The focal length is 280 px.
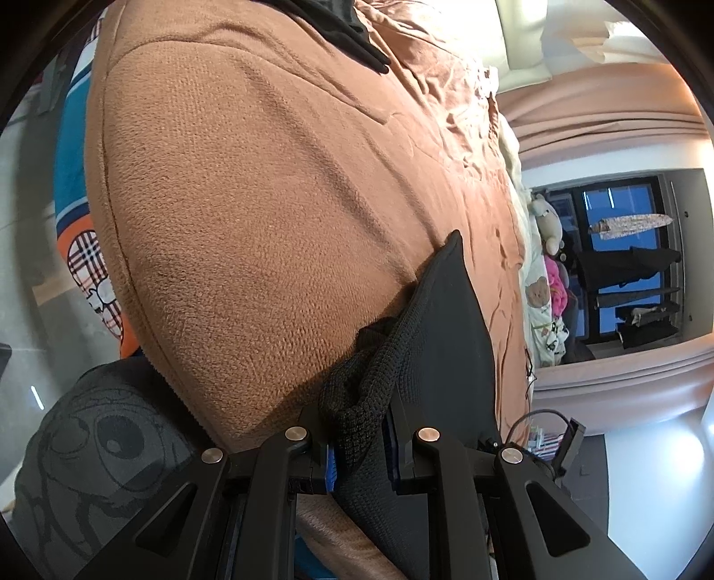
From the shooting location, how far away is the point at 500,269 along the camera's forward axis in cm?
64.2

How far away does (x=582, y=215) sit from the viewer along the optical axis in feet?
5.66

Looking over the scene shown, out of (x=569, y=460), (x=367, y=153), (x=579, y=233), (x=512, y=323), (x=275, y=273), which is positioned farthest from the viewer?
(x=579, y=233)

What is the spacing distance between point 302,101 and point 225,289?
11.9 cm

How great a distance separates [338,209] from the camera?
0.14 metres

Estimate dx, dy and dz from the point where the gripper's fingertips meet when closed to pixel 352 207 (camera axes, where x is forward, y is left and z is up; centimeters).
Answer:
(1.5, 0.4, 9.1)

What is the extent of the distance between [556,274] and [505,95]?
4.106 feet

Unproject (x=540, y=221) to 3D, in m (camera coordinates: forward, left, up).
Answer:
(1.364, -1.126, 0.531)

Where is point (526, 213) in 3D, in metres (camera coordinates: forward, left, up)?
(1.122, -0.835, 0.468)

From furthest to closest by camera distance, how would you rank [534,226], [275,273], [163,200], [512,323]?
[534,226] → [512,323] → [275,273] → [163,200]

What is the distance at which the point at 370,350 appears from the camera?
124 mm

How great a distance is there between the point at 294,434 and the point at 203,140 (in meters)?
0.11

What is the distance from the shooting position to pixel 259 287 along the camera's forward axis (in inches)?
3.69

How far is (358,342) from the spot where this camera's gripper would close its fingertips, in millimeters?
18

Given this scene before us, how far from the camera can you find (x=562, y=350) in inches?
64.68

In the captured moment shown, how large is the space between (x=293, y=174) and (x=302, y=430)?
0.349ft

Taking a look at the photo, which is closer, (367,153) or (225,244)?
(225,244)

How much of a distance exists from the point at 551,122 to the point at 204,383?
1.73 m

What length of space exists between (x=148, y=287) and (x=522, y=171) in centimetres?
176.2

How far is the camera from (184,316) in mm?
73

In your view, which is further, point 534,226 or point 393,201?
point 534,226

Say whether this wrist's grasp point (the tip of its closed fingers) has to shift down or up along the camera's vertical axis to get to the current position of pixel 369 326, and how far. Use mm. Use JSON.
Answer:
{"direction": "up", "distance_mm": 25}

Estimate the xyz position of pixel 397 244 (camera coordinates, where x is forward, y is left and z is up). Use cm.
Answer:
(18.3, -2.6, 4.4)

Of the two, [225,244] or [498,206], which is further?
[498,206]

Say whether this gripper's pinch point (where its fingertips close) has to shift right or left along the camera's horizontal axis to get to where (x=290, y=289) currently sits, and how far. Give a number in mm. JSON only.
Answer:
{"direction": "left", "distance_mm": 27}

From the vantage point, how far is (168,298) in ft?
0.23

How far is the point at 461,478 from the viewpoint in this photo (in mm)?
56
